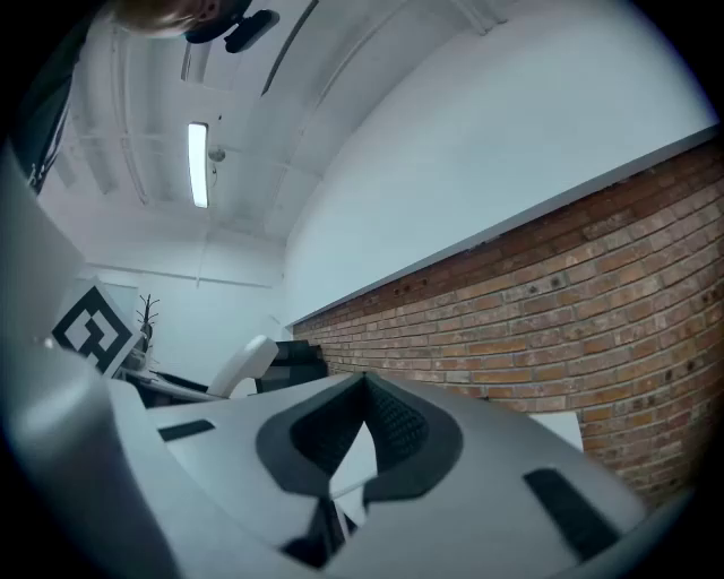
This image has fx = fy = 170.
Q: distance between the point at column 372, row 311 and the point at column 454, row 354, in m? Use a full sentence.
As the crow flies, the point at column 372, row 311 to the point at column 454, row 354 is 0.60 m.
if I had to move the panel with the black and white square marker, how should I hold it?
Grip it by the edges so the printed pattern stays clean and uncovered.
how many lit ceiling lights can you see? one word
One
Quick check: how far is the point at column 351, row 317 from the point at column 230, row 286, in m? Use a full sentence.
The real-world distance between the point at column 351, row 317 and the point at column 230, row 286 is approximately 2.47 m.
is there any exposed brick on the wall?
Yes, along the right side
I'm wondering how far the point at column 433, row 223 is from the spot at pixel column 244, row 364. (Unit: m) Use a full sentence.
The distance from the spot at pixel column 244, row 364 to the point at column 433, row 223 is 0.77 m.
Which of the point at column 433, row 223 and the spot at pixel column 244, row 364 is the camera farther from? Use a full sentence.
As for the point at column 433, row 223 and the spot at pixel column 244, row 364, the farther away is the point at column 433, row 223.
